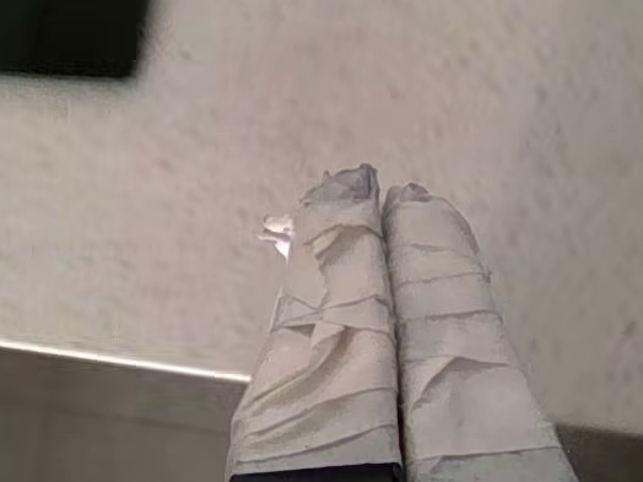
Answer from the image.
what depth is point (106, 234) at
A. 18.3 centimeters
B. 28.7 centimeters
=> B
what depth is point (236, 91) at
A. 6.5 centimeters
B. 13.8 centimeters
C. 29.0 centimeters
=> C
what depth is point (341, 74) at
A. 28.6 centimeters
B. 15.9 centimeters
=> A
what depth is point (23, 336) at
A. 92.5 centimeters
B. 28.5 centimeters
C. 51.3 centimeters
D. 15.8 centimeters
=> B
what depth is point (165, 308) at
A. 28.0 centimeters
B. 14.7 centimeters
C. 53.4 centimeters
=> A
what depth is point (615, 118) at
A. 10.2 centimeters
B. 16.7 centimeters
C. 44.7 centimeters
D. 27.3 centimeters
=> D
